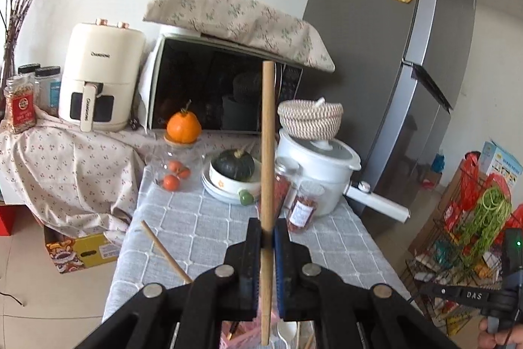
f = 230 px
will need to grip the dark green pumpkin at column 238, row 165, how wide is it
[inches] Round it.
4 inches
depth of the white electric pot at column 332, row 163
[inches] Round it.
21 inches
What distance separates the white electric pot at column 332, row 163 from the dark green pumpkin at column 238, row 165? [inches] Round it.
9 inches
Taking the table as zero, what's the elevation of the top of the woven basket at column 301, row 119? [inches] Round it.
11 inches
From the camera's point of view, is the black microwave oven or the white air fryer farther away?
The black microwave oven
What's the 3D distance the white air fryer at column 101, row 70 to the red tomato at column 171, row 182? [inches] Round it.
14 inches
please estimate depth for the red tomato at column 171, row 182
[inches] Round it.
21 inches
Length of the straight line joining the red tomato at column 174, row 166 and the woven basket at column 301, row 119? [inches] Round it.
14 inches
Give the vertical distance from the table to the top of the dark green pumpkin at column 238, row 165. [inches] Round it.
4 inches
